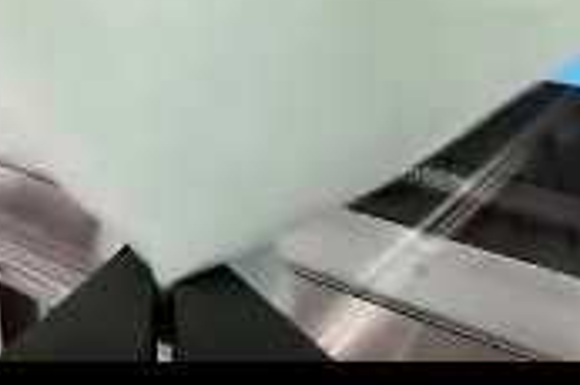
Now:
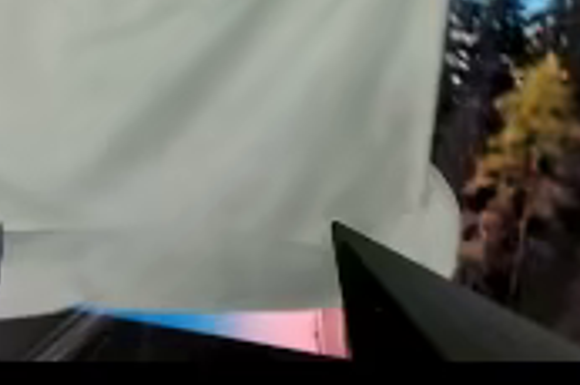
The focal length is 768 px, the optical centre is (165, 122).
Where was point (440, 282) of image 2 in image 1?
on the gripper
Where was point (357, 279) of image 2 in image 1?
on the gripper
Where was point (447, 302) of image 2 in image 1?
on the gripper
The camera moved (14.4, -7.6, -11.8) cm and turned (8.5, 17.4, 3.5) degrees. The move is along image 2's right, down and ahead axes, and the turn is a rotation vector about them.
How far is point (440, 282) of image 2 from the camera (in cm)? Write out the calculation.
In image 1: it moves with the camera, so can't triangulate
Depth by eye: about 15.6 cm
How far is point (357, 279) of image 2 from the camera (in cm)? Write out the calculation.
In image 1: it moves with the camera, so can't triangulate
Depth by eye: about 17.3 cm
